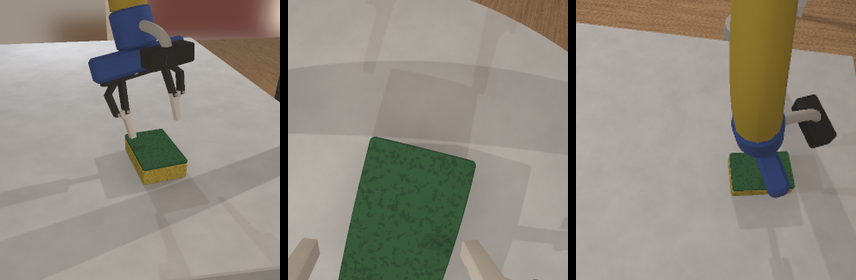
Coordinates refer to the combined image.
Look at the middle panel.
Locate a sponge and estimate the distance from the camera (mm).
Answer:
(405, 221), 134 mm

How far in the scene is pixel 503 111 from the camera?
0.182 metres

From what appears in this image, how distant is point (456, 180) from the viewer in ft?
0.459

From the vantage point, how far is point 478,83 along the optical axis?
184 millimetres

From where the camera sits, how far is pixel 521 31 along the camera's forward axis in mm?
196

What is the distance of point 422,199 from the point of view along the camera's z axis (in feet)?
0.449
